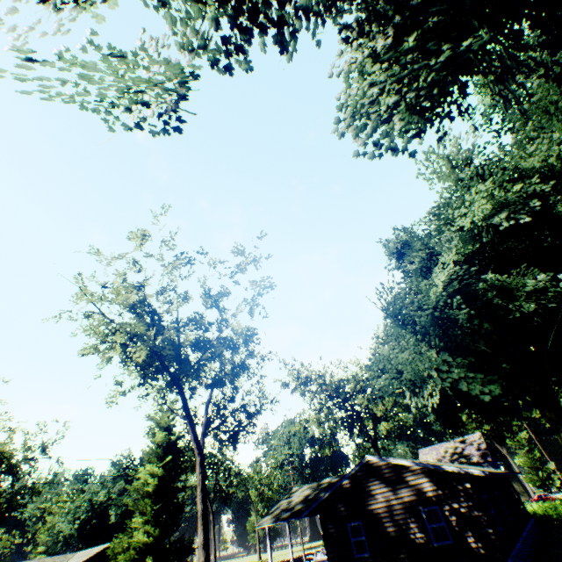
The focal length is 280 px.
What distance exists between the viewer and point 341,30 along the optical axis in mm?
11195

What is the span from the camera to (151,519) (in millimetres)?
23750

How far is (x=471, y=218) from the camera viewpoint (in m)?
17.7

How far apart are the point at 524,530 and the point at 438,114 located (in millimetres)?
29841

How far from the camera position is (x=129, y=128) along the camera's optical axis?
26.8 ft

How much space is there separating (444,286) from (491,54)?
15.0m

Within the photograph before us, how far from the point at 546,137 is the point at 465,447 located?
51.2 meters

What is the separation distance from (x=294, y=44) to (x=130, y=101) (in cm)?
523

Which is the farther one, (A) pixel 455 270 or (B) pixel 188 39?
(A) pixel 455 270

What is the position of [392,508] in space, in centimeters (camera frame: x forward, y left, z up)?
(1722, -686, -1396)

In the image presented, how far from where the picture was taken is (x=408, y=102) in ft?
24.9

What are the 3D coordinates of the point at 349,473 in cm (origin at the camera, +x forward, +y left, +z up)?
(1912, -469, -1312)

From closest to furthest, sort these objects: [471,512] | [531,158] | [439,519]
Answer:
[471,512], [531,158], [439,519]

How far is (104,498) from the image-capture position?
60.3 m

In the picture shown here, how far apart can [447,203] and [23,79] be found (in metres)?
24.5

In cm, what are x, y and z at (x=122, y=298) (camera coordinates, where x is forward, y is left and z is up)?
(1845, 1041, -112)

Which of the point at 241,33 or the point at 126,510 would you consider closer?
the point at 241,33

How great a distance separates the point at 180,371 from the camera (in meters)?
18.3

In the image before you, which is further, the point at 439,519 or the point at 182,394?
the point at 439,519

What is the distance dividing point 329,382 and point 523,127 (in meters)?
38.7

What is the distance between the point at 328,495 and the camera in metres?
19.8

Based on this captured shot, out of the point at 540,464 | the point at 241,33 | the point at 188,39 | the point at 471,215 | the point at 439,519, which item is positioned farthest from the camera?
the point at 540,464

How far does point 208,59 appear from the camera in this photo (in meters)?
7.61
